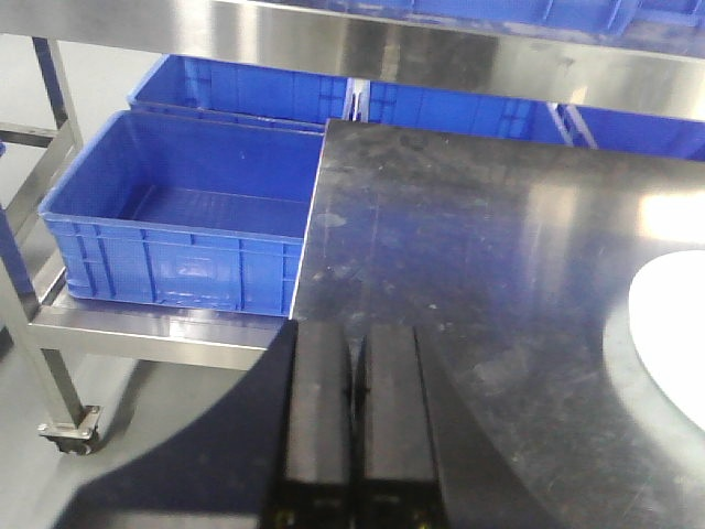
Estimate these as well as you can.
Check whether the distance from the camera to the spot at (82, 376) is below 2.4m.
Yes
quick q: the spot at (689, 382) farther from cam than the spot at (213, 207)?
No
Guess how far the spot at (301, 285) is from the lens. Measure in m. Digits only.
0.378
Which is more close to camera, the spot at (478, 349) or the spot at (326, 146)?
spot at (478, 349)
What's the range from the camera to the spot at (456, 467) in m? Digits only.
0.074
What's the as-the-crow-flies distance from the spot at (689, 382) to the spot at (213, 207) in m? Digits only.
0.917
